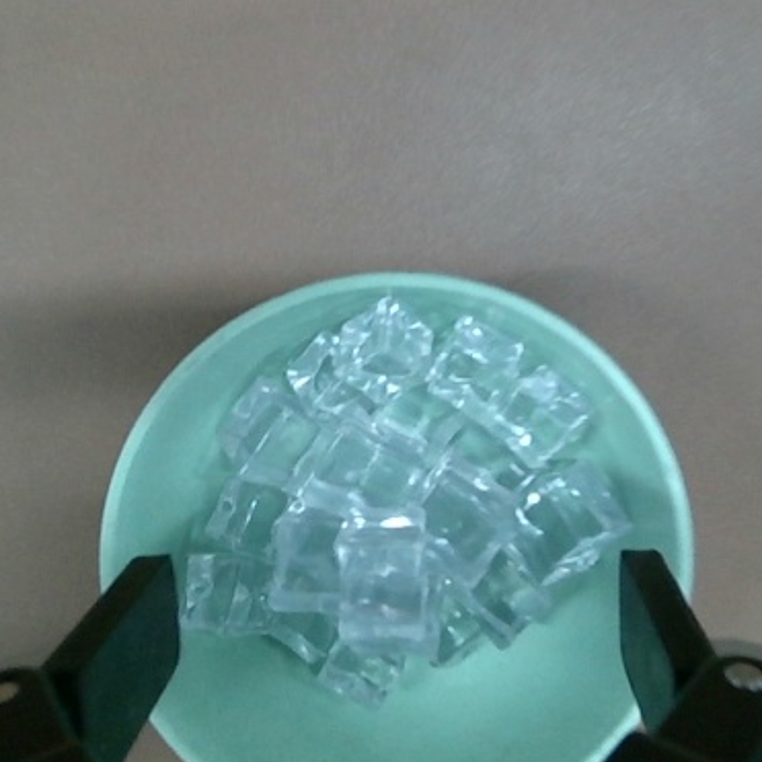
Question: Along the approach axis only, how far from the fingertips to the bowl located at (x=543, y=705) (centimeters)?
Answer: 3.0 centimeters forward.

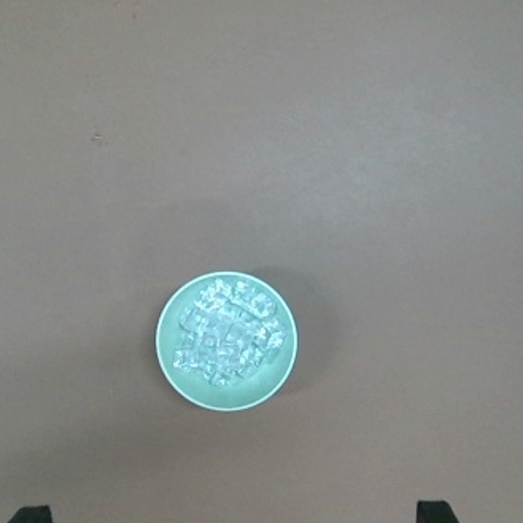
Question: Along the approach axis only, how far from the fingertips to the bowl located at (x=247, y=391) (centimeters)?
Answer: 43.9 centimeters forward.

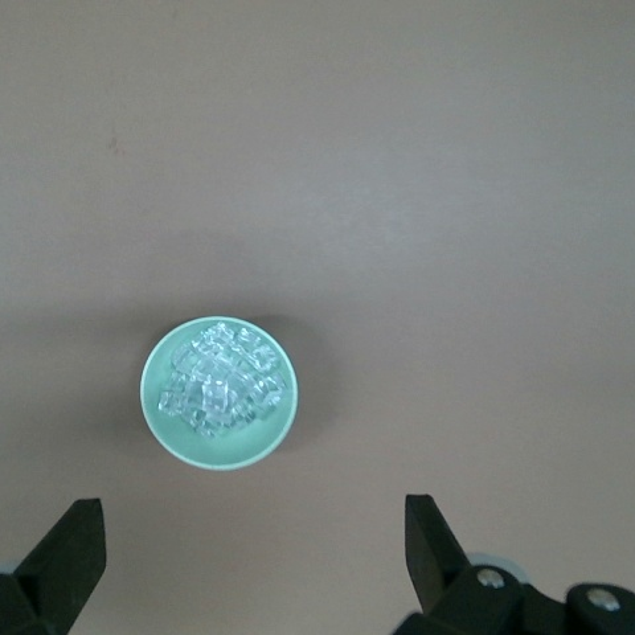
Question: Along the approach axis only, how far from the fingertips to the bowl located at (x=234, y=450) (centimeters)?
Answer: 28.9 centimeters forward.

